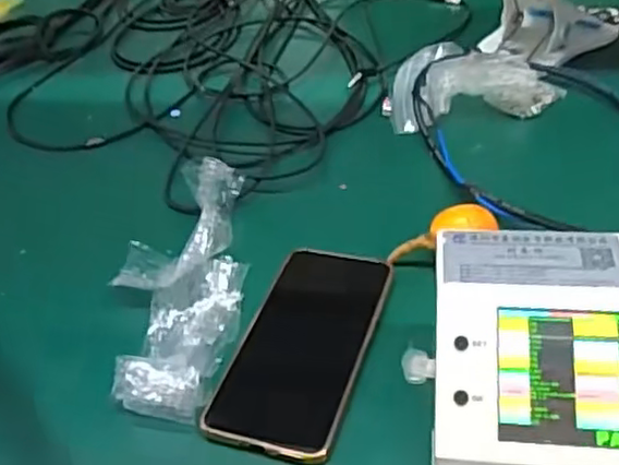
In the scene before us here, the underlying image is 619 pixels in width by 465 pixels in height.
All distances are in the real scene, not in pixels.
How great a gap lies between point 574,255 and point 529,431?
0.302 ft

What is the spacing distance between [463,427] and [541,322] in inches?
2.48

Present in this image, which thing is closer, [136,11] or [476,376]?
[476,376]

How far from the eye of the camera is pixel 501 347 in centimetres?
35.0

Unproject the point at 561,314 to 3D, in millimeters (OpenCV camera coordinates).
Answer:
(122, 40, 351)

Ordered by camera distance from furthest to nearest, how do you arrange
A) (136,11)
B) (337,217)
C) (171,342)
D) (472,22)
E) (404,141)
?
(136,11) > (472,22) > (404,141) > (337,217) > (171,342)

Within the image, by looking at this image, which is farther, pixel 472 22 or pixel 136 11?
pixel 136 11

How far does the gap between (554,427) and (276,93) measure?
1.435ft

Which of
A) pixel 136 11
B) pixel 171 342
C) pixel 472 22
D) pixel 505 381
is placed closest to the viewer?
pixel 505 381

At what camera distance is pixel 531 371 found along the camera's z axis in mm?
345

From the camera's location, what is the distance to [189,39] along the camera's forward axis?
0.792 meters

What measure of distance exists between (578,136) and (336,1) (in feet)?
1.220

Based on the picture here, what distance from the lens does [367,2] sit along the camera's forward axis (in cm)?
84.9

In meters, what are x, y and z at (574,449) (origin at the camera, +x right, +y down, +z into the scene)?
(0.121, 0.099, 0.333)

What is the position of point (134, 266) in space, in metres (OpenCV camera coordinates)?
(-0.113, 0.022, 0.460)

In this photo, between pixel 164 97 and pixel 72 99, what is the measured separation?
0.094 metres

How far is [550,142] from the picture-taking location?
61.0 centimetres

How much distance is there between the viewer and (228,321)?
1.521 ft

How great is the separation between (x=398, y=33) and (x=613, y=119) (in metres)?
0.268

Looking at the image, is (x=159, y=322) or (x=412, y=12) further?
(x=412, y=12)

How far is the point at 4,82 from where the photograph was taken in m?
0.738

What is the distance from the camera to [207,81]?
28.40 inches

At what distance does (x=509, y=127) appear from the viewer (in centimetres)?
63.1
